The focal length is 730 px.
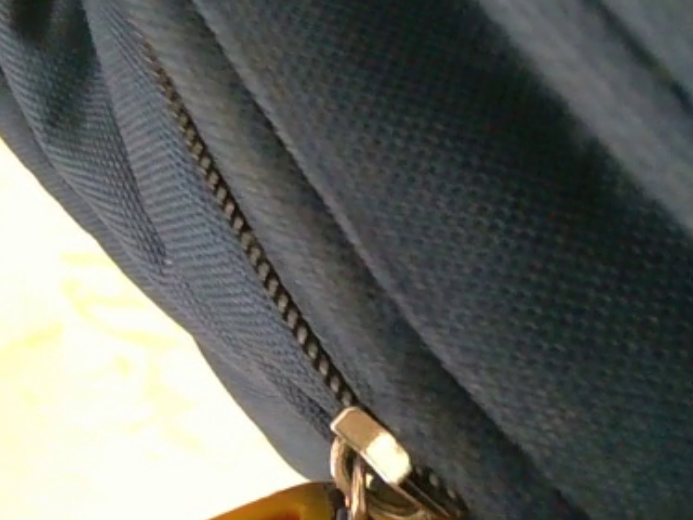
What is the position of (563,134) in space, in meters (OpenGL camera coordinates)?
(0.020, 0.011, -0.066)

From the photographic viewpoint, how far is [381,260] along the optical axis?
0.214ft

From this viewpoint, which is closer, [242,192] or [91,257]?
[242,192]

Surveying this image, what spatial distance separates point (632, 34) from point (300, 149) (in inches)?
1.17

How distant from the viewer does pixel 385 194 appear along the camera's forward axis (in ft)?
0.213

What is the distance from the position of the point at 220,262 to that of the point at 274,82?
2.2 centimetres

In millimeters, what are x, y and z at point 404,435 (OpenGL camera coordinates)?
(5, -16, -68)

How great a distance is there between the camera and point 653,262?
63mm

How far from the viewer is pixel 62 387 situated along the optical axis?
0.740 feet

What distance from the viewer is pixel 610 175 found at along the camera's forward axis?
0.212ft

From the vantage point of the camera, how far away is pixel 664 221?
0.063m

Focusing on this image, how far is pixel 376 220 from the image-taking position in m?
0.065

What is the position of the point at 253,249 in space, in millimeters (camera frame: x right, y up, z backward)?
(-9, 1, -74)

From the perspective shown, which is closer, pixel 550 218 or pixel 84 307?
pixel 550 218

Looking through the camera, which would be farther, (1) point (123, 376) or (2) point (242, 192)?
(1) point (123, 376)

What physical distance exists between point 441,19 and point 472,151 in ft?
0.045

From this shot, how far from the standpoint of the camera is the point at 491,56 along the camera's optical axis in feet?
0.222

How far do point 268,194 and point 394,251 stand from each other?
1.4 cm

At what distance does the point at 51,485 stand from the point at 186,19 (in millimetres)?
204

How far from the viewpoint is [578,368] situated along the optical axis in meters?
0.061

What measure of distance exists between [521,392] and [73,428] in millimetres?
194
